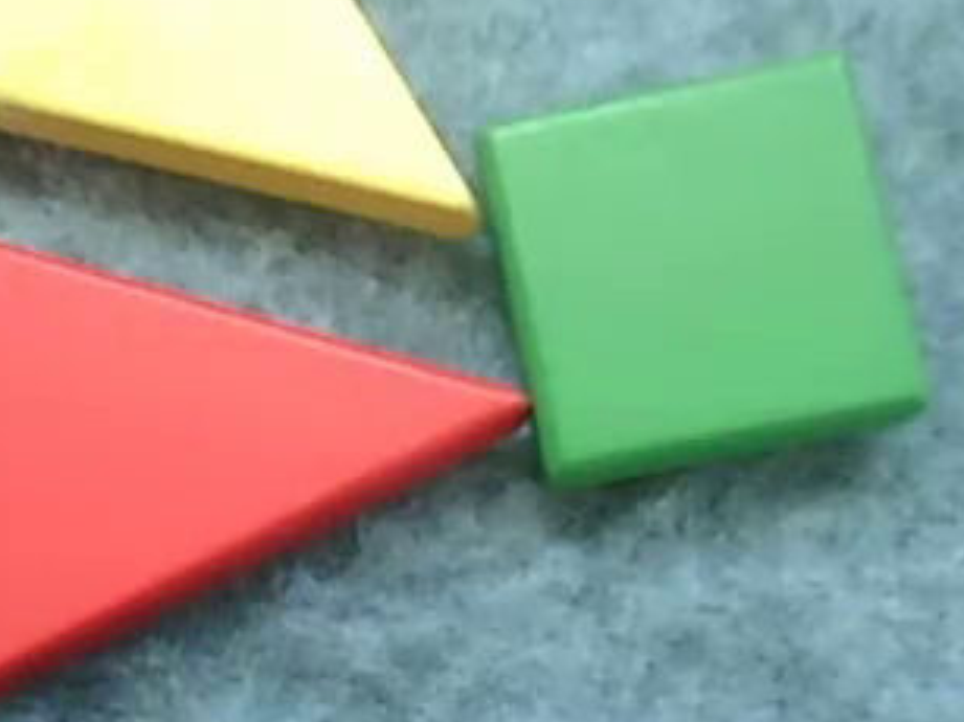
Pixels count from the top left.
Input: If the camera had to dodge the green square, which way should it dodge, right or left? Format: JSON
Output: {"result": "left"}
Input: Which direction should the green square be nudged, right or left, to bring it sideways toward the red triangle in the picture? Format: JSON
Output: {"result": "left"}
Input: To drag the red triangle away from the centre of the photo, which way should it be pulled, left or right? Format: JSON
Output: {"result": "left"}
